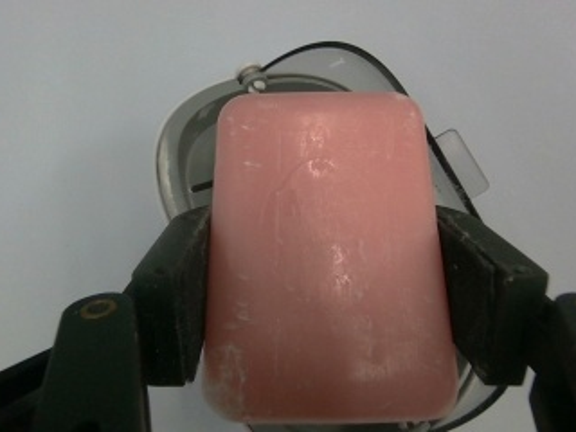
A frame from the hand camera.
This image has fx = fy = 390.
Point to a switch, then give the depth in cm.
I don't see the switch anywhere in the frame.

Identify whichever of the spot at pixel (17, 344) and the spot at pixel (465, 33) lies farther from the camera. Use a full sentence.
Of the pair the spot at pixel (17, 344) and the spot at pixel (465, 33), the one farther out is the spot at pixel (465, 33).

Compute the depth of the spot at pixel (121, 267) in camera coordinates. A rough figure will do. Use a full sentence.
Measured from the camera, the spot at pixel (121, 267) is 17 centimetres away.

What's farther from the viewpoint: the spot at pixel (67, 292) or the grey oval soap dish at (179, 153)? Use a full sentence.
Of the spot at pixel (67, 292) and the grey oval soap dish at (179, 153), the one with the larger depth is the spot at pixel (67, 292).

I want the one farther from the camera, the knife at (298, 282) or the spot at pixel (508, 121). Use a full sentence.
There isn't a knife in this view.

